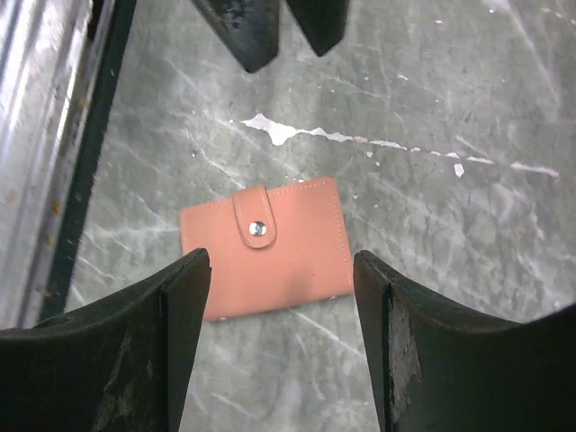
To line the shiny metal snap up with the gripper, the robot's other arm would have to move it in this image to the right.
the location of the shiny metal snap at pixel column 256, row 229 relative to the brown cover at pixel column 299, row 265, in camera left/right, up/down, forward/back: 26 millimeters left, 22 millimeters up and 2 millimeters forward
